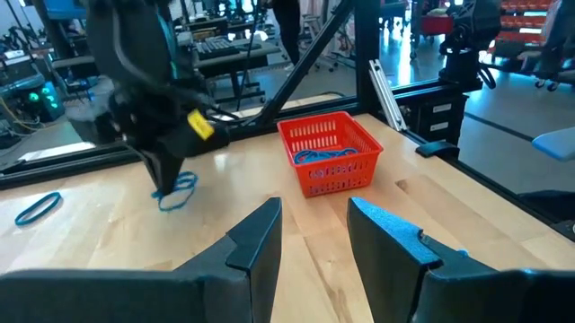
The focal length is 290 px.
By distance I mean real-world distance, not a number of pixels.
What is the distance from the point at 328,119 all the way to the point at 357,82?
162mm

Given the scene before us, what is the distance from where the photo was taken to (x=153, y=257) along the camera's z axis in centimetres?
31.4

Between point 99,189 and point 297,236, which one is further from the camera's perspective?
point 99,189

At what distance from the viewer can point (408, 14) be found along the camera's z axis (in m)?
3.515

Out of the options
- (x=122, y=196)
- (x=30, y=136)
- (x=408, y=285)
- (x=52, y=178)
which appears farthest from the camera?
(x=30, y=136)

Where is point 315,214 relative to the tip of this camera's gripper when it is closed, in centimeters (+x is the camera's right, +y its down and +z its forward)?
(2.0, 4.0, 23.3)

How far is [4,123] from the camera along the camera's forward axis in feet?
10.172

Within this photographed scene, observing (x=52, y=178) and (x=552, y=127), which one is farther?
(x=552, y=127)

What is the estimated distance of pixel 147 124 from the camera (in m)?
0.294

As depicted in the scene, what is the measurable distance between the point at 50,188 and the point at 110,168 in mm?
92

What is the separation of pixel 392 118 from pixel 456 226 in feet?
0.897

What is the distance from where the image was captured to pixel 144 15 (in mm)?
226

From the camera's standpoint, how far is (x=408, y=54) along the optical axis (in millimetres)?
3562

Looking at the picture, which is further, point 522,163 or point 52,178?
point 522,163

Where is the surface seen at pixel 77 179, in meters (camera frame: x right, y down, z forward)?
(-0.370, 0.027, 0.502)

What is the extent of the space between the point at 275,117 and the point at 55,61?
2.806 ft

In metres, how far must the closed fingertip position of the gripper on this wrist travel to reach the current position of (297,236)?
0.215

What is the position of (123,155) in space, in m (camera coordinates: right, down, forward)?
(-0.304, -0.016, 0.528)

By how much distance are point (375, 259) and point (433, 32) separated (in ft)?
13.531

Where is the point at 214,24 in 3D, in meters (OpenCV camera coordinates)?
(-0.700, -1.295, 2.676)

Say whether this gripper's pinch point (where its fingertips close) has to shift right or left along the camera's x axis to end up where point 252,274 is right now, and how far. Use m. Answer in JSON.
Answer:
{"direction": "left", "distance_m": 0.018}

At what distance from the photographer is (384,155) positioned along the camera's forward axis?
444mm

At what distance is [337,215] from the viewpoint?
13.23 inches

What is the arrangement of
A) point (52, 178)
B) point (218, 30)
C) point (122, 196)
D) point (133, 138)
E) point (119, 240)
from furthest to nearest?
1. point (218, 30)
2. point (52, 178)
3. point (122, 196)
4. point (119, 240)
5. point (133, 138)

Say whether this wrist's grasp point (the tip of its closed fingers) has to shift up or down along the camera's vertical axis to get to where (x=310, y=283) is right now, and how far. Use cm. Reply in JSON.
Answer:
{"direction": "down", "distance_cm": 8.8}

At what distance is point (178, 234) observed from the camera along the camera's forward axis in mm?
342

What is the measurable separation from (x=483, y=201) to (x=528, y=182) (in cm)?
163.8
